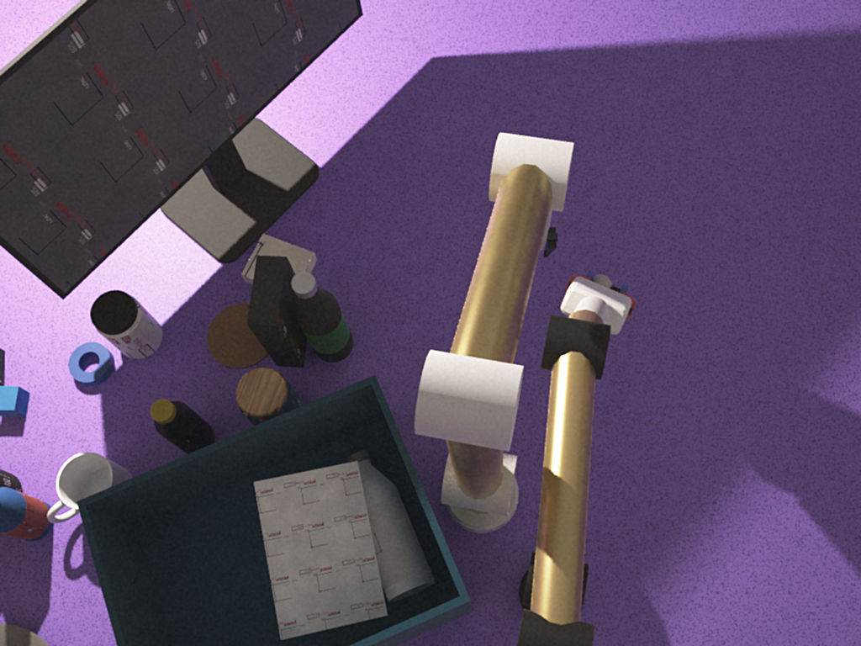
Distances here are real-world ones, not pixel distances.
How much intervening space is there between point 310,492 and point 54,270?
452 mm

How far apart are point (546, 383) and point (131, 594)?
622 millimetres

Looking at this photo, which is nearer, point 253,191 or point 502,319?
point 502,319

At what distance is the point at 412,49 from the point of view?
1579 mm

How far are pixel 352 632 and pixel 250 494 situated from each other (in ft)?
0.781

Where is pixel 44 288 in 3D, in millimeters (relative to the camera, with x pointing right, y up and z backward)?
(-596, 53, -1471)

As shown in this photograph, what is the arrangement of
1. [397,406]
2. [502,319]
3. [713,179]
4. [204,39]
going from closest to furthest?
[502,319], [204,39], [397,406], [713,179]

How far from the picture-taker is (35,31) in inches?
64.79

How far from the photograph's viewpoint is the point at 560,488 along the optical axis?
94.3 centimetres

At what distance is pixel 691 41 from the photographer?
154.6 centimetres

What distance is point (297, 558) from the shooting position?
1.217m

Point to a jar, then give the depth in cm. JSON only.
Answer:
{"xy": [126, 324], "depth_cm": 131.4}

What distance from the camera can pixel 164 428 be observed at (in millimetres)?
1244

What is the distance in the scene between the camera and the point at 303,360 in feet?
4.572

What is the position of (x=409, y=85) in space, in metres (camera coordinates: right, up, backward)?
(-0.034, 0.388, -1.554)

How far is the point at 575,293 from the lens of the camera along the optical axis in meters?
1.182

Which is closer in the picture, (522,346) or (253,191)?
(522,346)

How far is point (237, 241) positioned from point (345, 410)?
0.369 metres

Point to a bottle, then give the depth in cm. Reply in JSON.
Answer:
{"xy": [182, 426], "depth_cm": 125.1}
